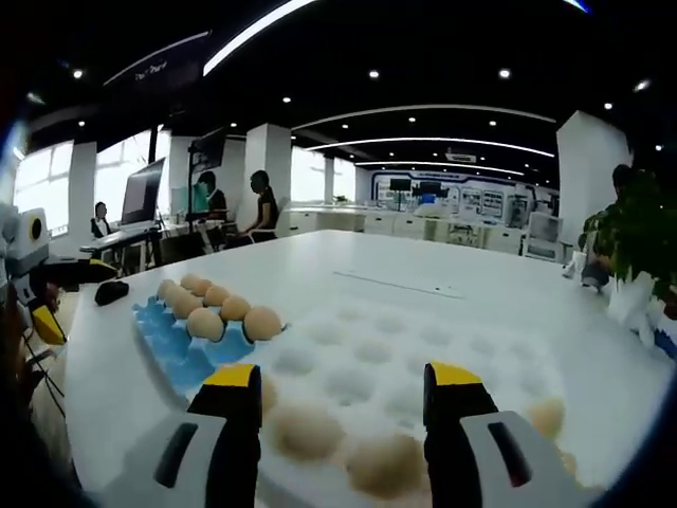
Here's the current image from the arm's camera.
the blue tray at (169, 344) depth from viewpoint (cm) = 17.6
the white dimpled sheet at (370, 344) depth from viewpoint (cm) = 20.7
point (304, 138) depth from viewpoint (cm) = 519.3
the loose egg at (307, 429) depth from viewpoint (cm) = 10.7
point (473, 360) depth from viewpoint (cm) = 17.0
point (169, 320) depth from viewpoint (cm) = 21.0
